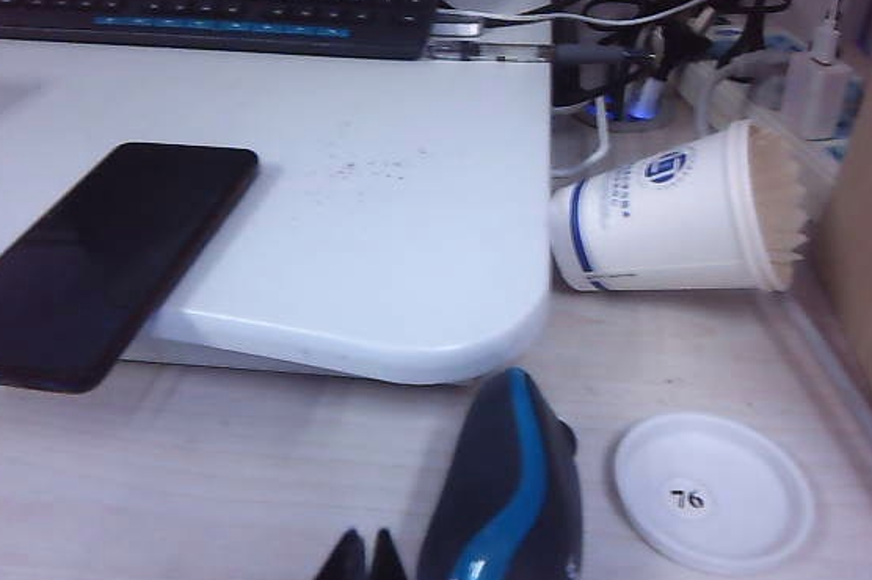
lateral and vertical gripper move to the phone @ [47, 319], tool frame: left 13.2 centimetres, down 6.7 centimetres
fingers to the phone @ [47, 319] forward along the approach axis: 14.0 centimetres
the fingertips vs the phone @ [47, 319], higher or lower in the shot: lower
